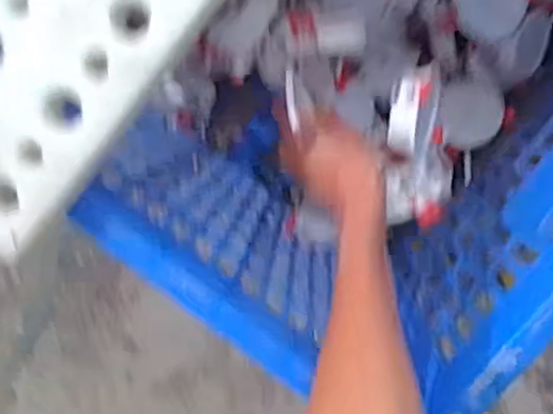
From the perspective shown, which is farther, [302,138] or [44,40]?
[302,138]

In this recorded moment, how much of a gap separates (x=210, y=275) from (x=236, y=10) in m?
0.208

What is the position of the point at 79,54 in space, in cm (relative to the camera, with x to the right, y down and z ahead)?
(-11.7, -9.1, 38.2)

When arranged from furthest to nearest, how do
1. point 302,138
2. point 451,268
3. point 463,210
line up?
1. point 463,210
2. point 451,268
3. point 302,138

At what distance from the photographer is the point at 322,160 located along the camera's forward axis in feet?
1.661

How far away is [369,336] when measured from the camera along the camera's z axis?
0.412m

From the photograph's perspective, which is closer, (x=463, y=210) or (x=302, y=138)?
(x=302, y=138)

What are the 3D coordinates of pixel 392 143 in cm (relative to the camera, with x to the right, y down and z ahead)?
(9.0, -5.0, 52.8)

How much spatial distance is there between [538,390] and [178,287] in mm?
612

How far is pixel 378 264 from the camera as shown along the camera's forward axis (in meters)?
0.456

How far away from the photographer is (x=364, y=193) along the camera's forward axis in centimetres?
49.0

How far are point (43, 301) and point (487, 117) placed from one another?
61.7 centimetres

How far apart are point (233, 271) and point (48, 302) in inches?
19.51

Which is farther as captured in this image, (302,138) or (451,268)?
(451,268)

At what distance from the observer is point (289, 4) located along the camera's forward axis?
2.349ft

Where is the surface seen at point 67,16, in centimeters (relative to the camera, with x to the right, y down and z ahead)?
(-12.5, -11.4, 37.8)

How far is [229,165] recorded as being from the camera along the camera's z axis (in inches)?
32.36

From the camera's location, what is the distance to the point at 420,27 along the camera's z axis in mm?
708

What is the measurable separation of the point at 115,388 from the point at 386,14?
0.617m

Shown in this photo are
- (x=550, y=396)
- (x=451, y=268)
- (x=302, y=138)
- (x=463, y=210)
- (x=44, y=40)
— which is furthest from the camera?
(x=550, y=396)

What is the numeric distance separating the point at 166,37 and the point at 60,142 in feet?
0.304

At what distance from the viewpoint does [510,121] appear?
28.40 inches

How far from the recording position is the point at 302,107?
20.75 inches
